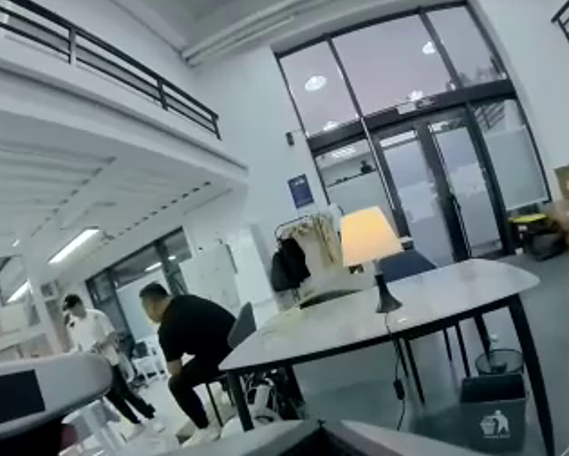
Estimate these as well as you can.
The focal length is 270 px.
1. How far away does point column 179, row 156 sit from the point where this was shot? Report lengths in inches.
Estimated at 114 inches.
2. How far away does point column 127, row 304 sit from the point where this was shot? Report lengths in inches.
Estimated at 214 inches.
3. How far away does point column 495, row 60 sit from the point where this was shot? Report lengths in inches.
Estimated at 136 inches.
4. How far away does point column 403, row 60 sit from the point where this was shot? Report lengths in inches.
Estimated at 156 inches.
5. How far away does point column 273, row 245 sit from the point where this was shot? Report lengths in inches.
Estimated at 166 inches.
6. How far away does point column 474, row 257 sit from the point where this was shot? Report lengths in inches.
Estimated at 138 inches.
